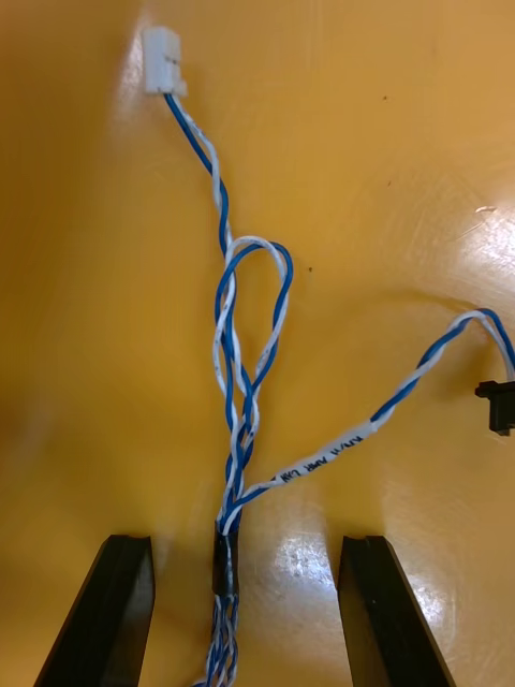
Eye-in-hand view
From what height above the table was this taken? 7.9 centimetres
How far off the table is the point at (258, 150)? 0.0 centimetres
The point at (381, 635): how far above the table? 2.4 centimetres
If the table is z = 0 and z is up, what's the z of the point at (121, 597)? 1.8 centimetres
